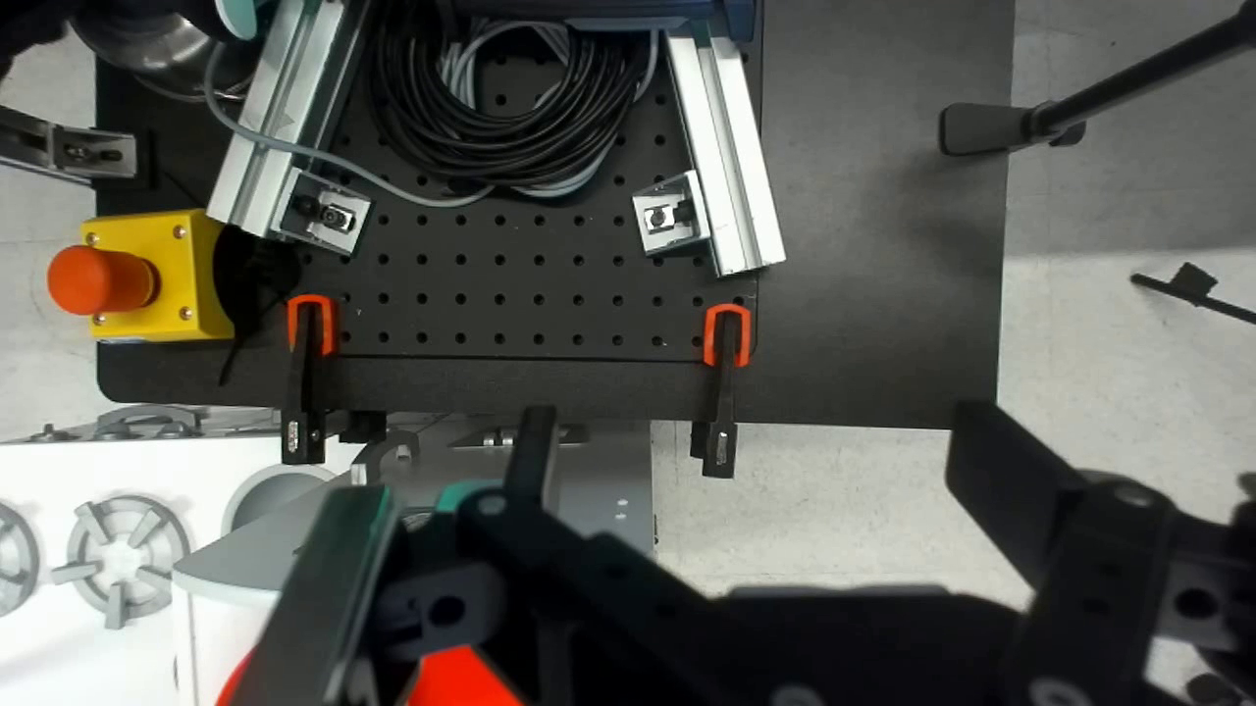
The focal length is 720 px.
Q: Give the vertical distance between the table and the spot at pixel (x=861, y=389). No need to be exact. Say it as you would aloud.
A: zero centimetres
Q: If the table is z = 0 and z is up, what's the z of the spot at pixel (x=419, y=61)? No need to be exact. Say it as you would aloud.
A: four centimetres
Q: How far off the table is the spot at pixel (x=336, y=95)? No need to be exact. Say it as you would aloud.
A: three centimetres
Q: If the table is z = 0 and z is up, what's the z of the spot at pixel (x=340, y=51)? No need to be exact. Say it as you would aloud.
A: four centimetres
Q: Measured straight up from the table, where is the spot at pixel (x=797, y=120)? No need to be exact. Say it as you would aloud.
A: zero centimetres
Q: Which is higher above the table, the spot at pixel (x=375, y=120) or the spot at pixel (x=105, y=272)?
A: the spot at pixel (x=105, y=272)
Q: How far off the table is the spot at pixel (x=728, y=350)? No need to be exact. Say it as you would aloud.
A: three centimetres
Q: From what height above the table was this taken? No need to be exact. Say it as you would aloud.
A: forty-seven centimetres
